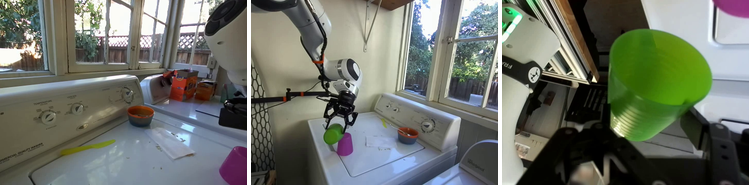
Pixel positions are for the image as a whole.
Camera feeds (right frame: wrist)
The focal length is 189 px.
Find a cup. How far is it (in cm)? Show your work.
Location: (659, 69)
Opposite edges: (657, 133), (662, 31)
Size in pixels = √((662 - 657)² + (133 - 31)²) = 102 px
Actual size ≈ 8.4 cm
Depth = focal length · actual size / size in pixels = 189 · 8.4 / 102 = 15.6 cm
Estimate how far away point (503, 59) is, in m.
0.395
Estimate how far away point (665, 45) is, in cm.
15.8
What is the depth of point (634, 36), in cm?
15.1
